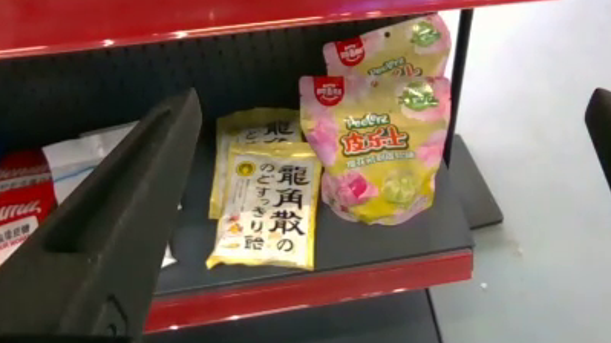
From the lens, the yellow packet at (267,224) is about 652mm away.
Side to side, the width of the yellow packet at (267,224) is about 122mm.
